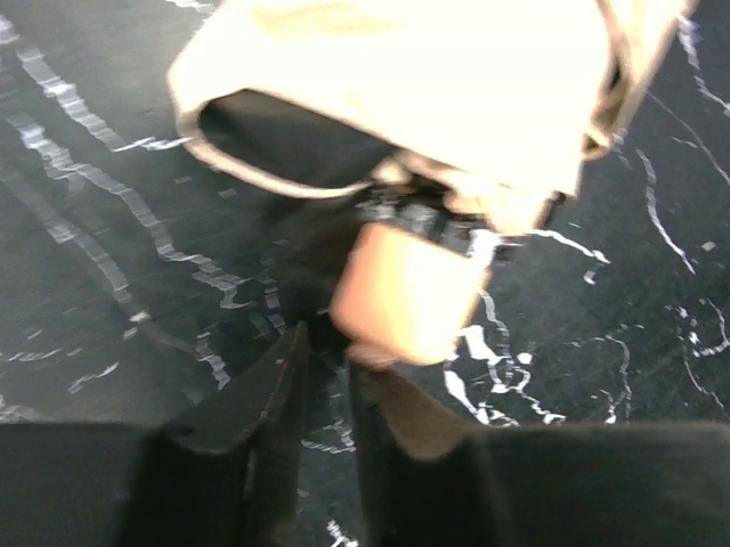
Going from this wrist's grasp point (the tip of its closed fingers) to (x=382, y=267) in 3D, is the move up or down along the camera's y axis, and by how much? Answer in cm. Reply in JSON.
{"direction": "up", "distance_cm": 2.0}

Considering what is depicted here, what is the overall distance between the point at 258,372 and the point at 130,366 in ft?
0.182

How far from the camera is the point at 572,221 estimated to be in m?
0.167

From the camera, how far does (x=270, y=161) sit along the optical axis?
0.101m

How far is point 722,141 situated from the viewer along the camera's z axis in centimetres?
17.5

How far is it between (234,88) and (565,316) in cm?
13.5

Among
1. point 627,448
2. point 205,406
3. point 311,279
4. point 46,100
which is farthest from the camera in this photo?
point 311,279

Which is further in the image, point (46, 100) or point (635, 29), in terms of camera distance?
point (46, 100)

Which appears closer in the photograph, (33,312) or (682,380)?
(33,312)

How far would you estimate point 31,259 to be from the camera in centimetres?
12.3

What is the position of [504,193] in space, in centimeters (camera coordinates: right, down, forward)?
(2.6, -1.5, 9.5)

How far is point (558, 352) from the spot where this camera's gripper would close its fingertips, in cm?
8.7

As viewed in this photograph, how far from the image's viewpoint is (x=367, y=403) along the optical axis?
9.1 centimetres

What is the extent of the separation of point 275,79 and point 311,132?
1.2 cm

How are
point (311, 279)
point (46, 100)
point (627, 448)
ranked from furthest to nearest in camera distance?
point (311, 279), point (46, 100), point (627, 448)

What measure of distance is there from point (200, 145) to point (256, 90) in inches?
0.75

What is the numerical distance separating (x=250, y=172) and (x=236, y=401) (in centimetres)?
4.8

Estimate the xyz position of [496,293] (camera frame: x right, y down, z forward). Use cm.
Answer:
(4.3, 0.7, 16.6)

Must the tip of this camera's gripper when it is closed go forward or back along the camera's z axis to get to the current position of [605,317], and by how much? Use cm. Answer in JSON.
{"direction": "forward", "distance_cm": 3.3}

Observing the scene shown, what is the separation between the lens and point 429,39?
3.46 inches

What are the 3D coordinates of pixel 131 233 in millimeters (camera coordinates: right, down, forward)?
(-63, -11, 129)

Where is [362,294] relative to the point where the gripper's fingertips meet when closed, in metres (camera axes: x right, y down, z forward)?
(0.012, -0.015, -0.048)

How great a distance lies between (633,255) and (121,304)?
16.8 centimetres

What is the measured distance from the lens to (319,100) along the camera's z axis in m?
0.093

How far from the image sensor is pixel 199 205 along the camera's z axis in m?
0.132

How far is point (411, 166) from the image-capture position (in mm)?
96
